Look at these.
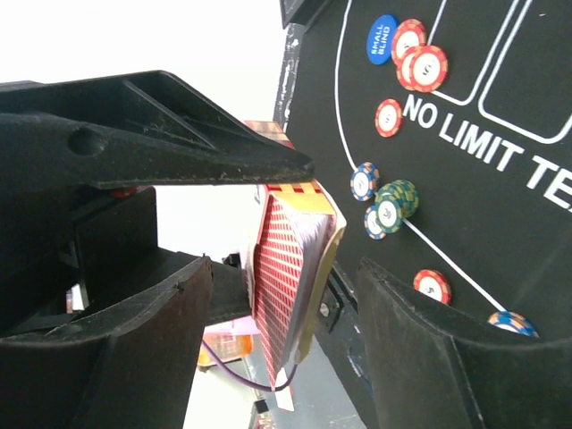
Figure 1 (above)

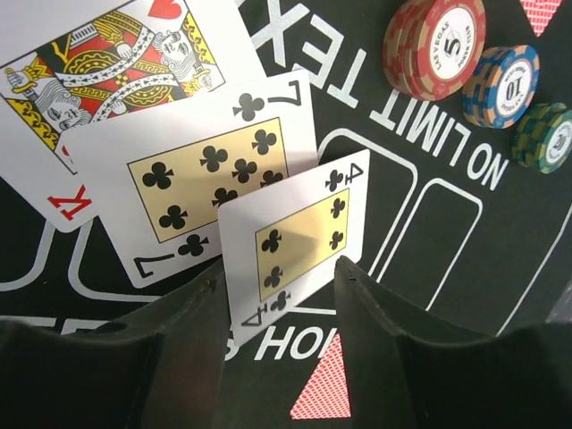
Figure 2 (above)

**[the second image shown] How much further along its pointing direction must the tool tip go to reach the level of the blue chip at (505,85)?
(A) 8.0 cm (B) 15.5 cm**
A

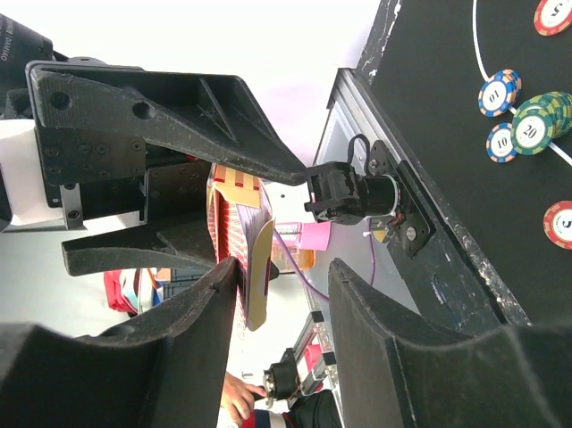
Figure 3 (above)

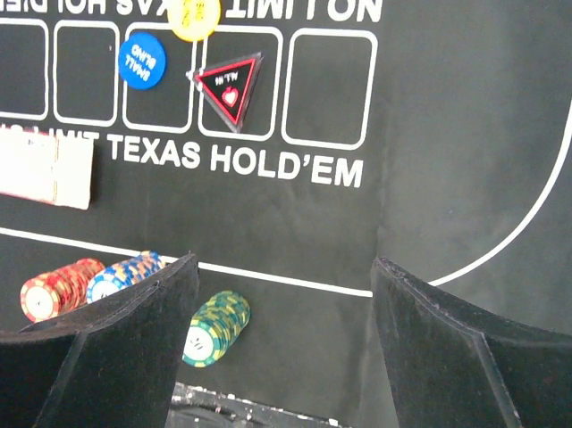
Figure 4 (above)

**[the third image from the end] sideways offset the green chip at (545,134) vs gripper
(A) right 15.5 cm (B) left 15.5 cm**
A

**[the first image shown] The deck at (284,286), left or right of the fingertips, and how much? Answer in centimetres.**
right 0.1 cm

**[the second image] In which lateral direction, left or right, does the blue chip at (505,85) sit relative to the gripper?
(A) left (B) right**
B

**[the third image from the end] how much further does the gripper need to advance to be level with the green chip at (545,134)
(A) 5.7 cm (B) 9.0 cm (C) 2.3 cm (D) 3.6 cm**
B

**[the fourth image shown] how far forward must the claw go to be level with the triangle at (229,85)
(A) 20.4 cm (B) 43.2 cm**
A

